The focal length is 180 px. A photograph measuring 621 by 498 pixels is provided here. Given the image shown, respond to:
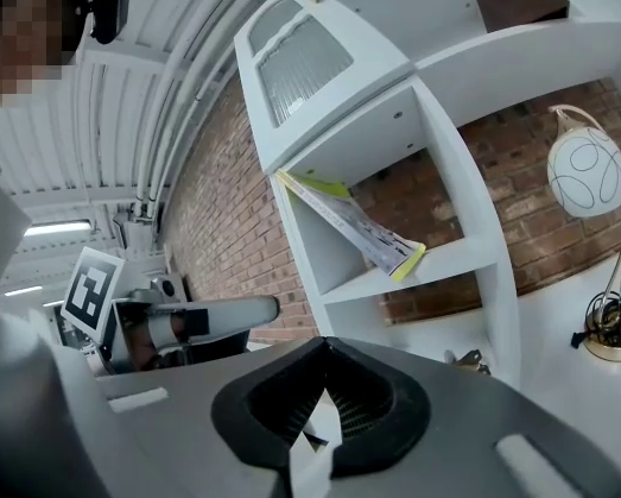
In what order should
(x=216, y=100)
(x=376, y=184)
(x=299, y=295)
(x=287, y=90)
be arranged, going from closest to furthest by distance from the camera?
1. (x=287, y=90)
2. (x=376, y=184)
3. (x=299, y=295)
4. (x=216, y=100)

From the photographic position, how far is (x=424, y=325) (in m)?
0.401

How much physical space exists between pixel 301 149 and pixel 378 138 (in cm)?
14.2

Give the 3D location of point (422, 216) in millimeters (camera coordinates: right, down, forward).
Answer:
(308, -89, 438)

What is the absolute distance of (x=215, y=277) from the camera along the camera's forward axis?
4.335 feet

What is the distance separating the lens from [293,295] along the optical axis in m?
0.797

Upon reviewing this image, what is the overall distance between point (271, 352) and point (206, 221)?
1.486 meters

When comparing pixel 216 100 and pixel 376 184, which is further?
pixel 216 100

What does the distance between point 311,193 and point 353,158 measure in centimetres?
14.4

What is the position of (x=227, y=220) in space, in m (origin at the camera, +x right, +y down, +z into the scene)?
(-0.527, -0.178, 1.086)

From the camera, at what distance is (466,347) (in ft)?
0.998

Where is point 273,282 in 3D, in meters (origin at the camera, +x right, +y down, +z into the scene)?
(-0.181, 0.163, 0.872)

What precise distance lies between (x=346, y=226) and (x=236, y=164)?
994mm

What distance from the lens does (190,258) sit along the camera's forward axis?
5.506ft

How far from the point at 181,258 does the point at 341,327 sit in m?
2.305

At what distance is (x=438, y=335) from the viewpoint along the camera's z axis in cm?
36.1

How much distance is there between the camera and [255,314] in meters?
0.131

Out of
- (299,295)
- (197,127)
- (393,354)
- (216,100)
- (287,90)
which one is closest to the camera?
(393,354)

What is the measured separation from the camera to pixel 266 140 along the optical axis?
0.317 meters

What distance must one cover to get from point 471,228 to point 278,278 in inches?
30.09

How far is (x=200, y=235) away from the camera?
1431 mm

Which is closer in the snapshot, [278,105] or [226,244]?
[278,105]

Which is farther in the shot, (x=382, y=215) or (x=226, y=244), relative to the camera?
(x=226, y=244)
